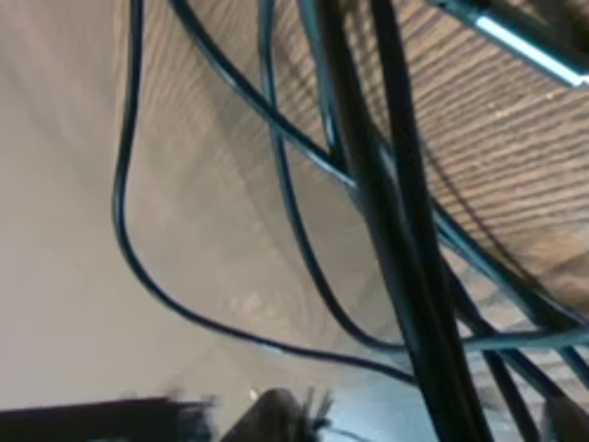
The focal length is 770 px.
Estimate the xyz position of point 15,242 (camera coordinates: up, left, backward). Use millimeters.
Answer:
(-22, 326, -1000)

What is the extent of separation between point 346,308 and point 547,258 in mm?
198

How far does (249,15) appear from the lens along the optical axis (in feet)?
0.811

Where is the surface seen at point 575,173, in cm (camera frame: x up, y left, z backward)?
(1.0, -5.9, -15.4)

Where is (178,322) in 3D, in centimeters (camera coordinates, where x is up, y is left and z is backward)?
(-12.6, 14.0, -103.1)

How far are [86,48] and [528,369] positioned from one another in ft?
1.188

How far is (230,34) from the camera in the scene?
10.67 inches

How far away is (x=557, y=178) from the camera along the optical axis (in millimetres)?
162

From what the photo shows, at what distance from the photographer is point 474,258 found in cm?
21.5

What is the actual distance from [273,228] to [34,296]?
670 mm

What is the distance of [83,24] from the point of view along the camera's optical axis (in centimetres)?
45.8

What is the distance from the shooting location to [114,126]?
60.7cm

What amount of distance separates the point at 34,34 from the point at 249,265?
27.5cm

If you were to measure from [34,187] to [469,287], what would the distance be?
0.854 m

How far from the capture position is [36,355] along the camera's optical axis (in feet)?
3.247

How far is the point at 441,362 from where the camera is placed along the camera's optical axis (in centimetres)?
9.2

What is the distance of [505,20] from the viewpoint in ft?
0.425

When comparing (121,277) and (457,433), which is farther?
(121,277)

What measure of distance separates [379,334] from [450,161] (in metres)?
0.180
